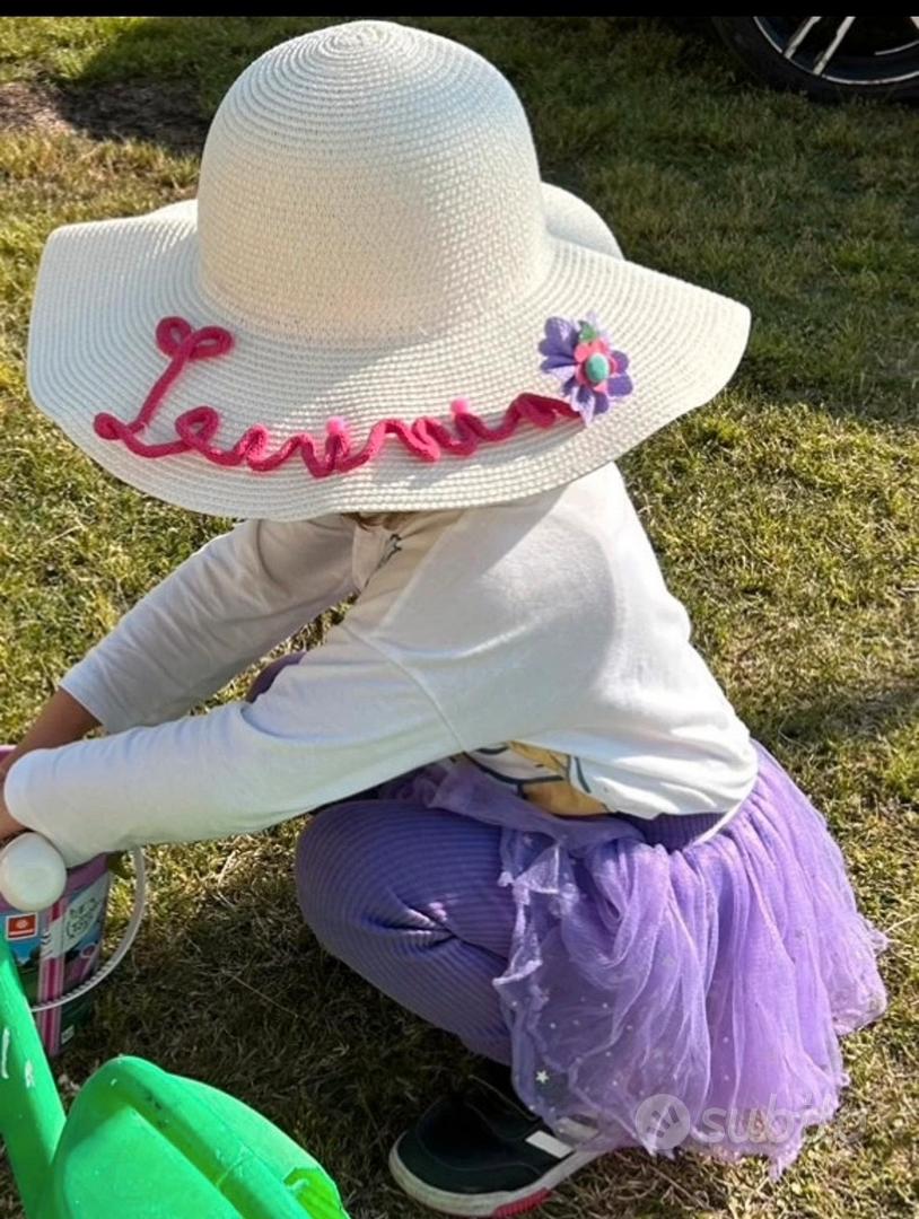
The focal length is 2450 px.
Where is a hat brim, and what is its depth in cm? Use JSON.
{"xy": [360, 386], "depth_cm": 128.2}
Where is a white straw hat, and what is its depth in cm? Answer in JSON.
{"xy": [365, 304], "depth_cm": 128.8}
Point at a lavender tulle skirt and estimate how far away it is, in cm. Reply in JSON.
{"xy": [675, 970], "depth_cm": 146.4}
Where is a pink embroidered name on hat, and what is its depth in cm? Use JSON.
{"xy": [305, 445], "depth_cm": 126.4}
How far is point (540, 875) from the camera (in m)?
1.472
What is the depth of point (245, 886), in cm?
174.8
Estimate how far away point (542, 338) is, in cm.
132.0
